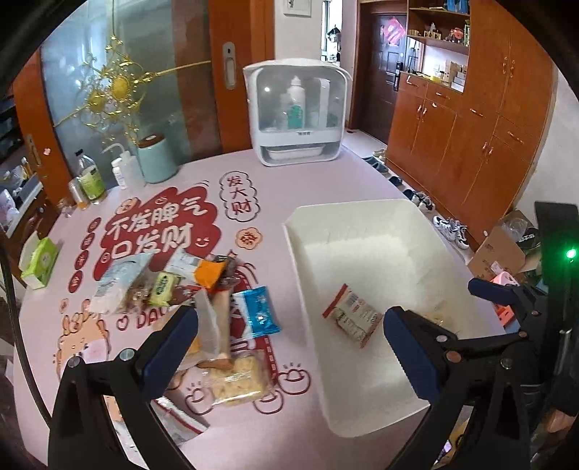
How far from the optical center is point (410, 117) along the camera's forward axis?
153.5cm

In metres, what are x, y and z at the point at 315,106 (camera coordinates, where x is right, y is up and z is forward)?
(0.071, 0.360, 0.497)

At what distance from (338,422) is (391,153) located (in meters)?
2.314

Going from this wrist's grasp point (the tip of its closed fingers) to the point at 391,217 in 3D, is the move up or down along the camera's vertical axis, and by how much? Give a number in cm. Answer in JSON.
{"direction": "up", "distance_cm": 8.7}

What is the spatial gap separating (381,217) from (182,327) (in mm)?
373

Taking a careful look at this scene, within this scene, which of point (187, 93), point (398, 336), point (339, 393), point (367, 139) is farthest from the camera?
point (367, 139)

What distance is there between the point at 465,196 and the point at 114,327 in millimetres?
2011

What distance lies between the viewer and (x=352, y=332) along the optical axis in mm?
275

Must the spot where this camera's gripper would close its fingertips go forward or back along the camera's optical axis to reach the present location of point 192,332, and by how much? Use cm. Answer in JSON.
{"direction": "back", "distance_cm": 3.0}

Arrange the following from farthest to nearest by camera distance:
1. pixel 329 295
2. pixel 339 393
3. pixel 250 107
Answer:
pixel 250 107 > pixel 329 295 > pixel 339 393

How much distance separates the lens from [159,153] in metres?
0.513

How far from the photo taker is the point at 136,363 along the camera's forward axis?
0.060 metres

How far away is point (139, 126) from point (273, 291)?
2.174ft

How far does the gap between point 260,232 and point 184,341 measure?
0.343 m

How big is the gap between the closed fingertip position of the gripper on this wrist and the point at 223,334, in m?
0.183

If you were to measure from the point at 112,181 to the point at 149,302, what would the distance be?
55.6cm

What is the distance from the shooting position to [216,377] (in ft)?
0.740

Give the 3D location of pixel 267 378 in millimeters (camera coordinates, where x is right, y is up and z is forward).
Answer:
(-24, -160, 233)

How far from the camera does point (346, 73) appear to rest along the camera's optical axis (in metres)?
0.436

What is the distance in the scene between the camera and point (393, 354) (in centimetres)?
26.1

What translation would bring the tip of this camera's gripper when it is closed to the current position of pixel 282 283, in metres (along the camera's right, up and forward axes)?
(-0.009, -0.026, 0.220)

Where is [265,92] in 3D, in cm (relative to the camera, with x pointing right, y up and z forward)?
(-5.5, 36.9, 44.4)

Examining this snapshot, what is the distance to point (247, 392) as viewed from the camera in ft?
0.704

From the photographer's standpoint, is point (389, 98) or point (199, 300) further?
point (389, 98)

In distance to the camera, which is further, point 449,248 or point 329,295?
point 449,248

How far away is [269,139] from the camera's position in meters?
0.519

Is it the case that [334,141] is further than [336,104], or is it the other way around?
[334,141]
